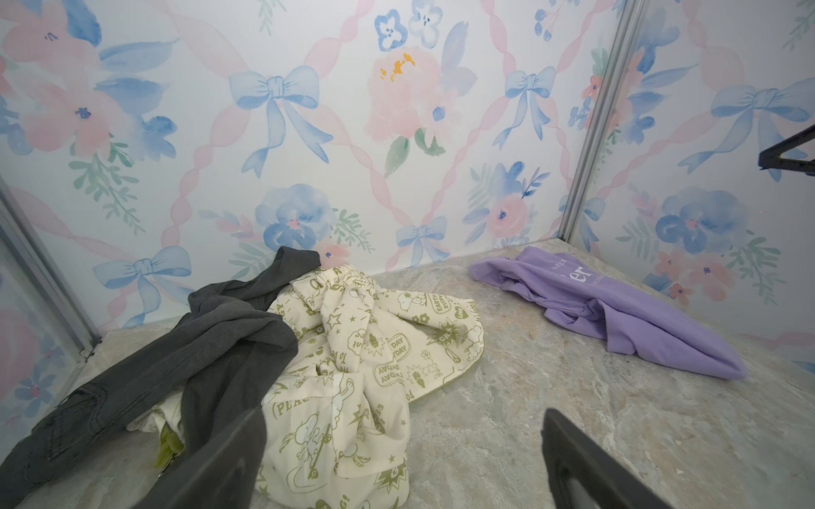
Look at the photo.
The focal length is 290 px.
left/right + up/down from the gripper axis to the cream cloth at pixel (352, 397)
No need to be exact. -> It's 5 cm to the left and 18 cm down.
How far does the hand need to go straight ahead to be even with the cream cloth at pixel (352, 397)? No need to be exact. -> Roughly 16 cm ahead of the tips.
